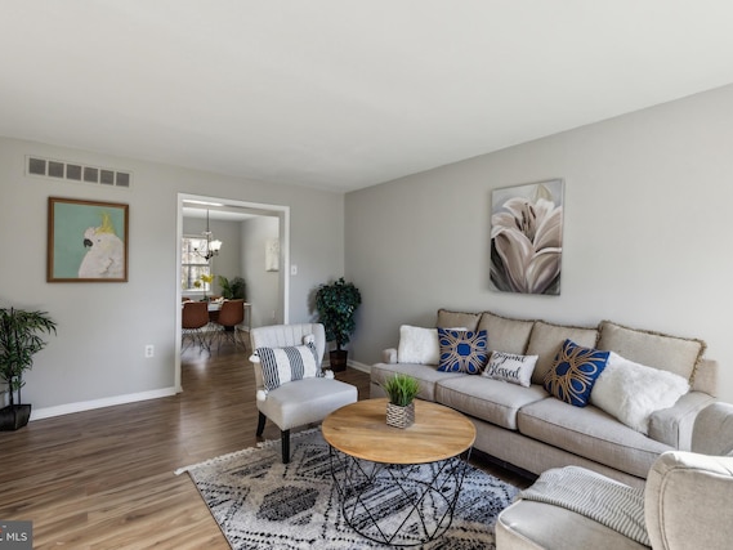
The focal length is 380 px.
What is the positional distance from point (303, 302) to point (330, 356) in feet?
2.58

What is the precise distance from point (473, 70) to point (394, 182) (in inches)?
97.4

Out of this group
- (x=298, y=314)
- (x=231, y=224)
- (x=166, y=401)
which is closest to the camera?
(x=166, y=401)

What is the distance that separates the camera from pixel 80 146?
11.0ft

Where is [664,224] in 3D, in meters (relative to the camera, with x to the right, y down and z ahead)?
(1.95, -0.33, 2.59)

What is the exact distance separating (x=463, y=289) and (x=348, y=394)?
165 centimetres

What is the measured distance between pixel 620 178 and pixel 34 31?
353cm

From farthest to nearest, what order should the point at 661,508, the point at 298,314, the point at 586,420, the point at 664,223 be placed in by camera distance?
the point at 298,314 → the point at 664,223 → the point at 586,420 → the point at 661,508

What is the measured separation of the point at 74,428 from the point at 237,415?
128 centimetres

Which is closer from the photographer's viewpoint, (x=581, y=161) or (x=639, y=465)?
(x=639, y=465)

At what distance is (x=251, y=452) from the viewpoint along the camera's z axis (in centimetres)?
268

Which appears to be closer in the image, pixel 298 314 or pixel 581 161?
pixel 581 161

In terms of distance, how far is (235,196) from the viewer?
14.4 ft

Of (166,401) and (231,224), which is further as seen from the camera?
(231,224)

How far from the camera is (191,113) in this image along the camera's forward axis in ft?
8.79

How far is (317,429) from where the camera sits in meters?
3.11

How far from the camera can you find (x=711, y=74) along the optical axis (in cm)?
220

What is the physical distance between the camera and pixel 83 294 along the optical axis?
3.48 meters

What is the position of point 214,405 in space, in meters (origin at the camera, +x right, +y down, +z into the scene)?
(-1.46, 1.25, 3.66)

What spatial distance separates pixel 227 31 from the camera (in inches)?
69.7

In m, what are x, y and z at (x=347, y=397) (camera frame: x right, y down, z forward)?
(-0.14, 0.90, 2.82)

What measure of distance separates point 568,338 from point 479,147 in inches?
69.3

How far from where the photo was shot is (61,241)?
11.0 ft
